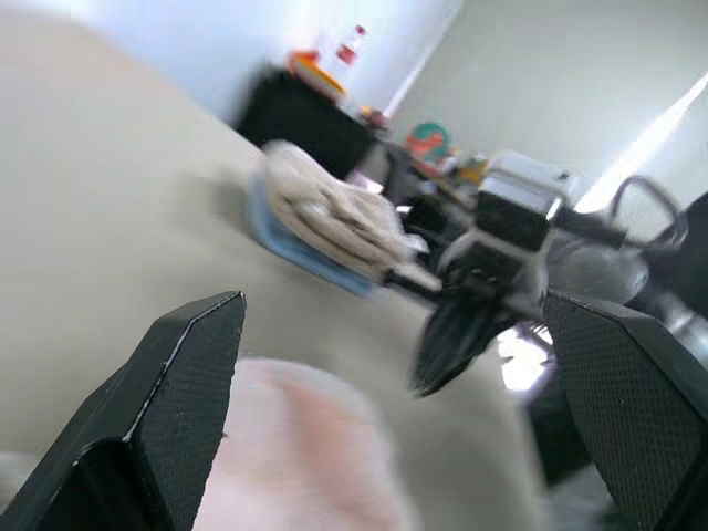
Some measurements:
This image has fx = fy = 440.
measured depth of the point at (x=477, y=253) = 261 mm
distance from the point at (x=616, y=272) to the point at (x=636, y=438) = 295 mm
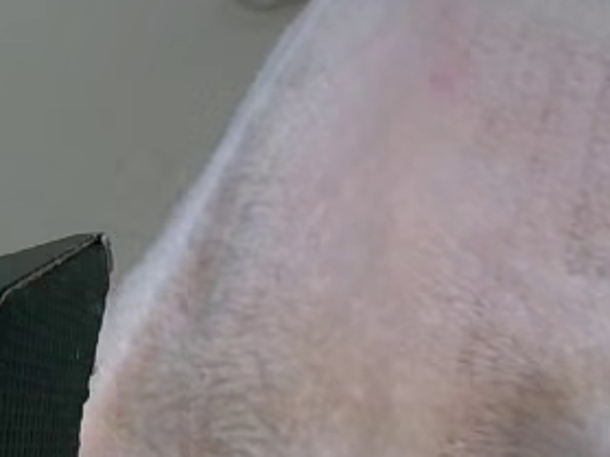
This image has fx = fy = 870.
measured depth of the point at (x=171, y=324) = 131 mm
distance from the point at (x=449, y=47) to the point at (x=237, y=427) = 128 mm
